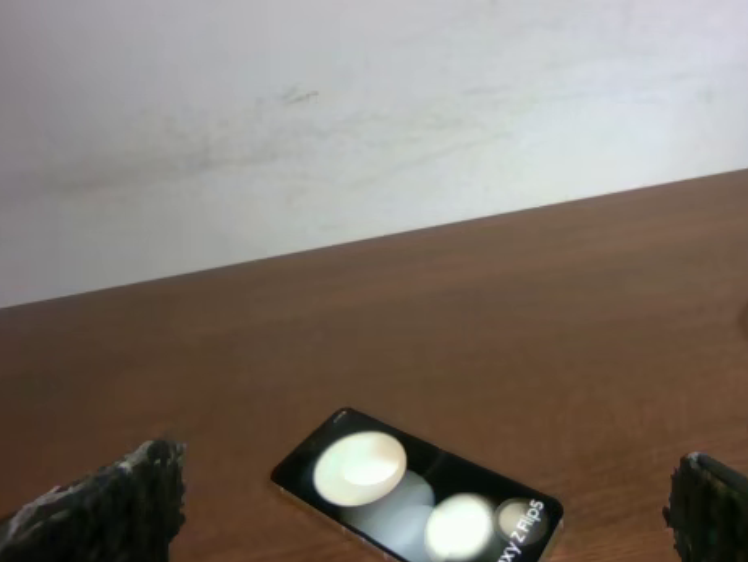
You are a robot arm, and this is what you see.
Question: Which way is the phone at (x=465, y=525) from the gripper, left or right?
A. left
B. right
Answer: B

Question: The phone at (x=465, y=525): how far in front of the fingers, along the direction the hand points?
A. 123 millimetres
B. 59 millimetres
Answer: A

